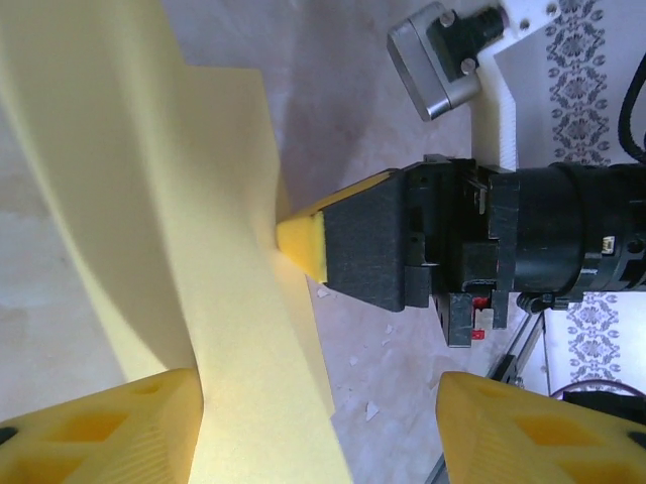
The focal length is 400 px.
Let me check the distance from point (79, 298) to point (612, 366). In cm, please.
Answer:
77.5 cm.
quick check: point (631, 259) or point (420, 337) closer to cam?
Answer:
Point (631, 259).
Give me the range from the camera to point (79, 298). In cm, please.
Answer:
13.3 cm.
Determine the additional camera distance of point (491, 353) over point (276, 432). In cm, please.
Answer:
26.8 cm.
